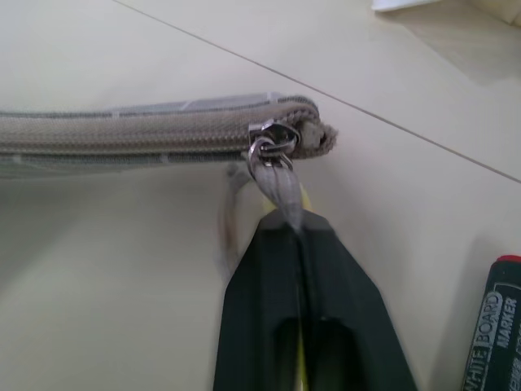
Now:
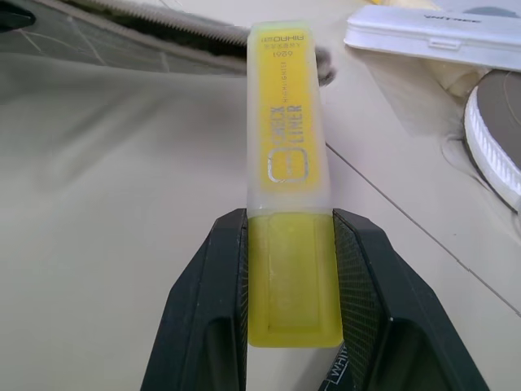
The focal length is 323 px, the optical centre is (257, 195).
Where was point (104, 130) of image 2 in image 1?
hidden
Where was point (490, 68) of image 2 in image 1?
out of view
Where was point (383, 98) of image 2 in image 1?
[435, 54]
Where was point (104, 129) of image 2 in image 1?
hidden
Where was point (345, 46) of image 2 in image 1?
[375, 12]
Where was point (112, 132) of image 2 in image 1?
hidden
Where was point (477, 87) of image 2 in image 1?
out of view
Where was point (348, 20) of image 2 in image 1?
out of view
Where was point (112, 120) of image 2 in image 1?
hidden
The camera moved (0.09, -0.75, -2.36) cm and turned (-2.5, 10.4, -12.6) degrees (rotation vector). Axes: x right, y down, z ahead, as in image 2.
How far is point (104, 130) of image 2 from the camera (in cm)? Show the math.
In image 1: hidden, so can't triangulate
Depth ≈ 21.0 cm
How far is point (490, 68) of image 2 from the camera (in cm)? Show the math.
In image 1: out of view, so can't triangulate
Depth ≈ 30.2 cm
